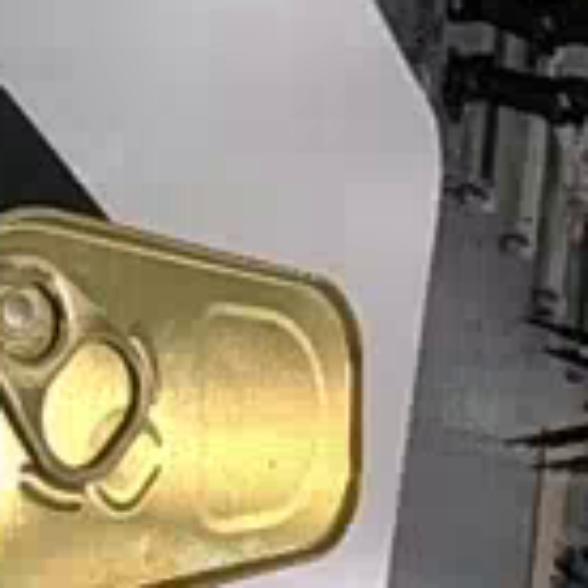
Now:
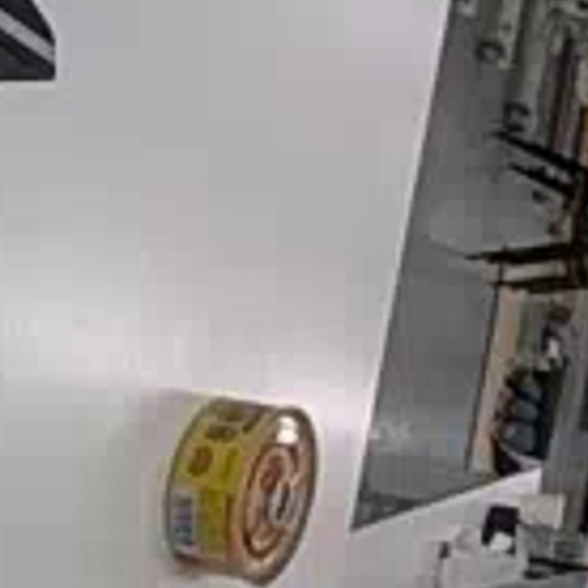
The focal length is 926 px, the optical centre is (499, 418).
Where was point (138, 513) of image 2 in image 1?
out of view
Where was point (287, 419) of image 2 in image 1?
out of view
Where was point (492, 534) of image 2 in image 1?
out of view
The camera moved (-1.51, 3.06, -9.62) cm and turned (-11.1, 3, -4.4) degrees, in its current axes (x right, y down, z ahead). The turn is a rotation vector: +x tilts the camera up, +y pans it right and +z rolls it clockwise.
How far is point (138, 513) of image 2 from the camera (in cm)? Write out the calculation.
Same point in image 1: out of view, so can't triangulate
Depth ≈ 34.4 cm
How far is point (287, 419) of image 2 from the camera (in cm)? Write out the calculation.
Same point in image 1: out of view, so can't triangulate
Depth ≈ 38.5 cm
